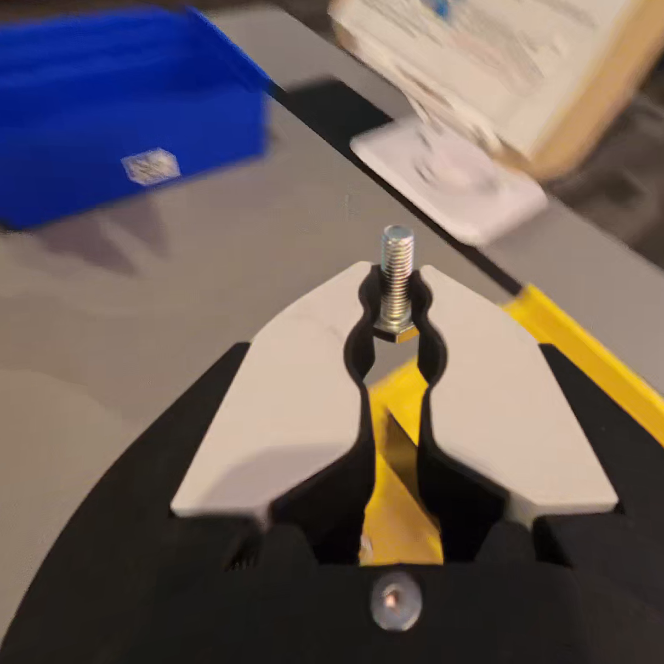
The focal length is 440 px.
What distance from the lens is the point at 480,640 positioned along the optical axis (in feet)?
0.16

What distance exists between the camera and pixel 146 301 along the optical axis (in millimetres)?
436

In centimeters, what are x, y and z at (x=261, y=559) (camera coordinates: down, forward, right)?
(2.9, 6.3, -0.8)

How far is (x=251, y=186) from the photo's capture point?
1.725 feet

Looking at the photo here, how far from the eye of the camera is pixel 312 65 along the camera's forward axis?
692 millimetres

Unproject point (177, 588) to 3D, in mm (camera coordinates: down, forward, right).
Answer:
(31, 62, -18)

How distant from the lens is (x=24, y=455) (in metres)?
0.36

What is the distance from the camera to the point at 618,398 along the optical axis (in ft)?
0.94

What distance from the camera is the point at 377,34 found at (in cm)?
42.9

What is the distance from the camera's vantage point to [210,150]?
51.2 cm

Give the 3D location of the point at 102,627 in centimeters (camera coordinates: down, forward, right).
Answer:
(3.3, 6.0, -2.5)

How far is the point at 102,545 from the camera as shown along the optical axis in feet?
0.22
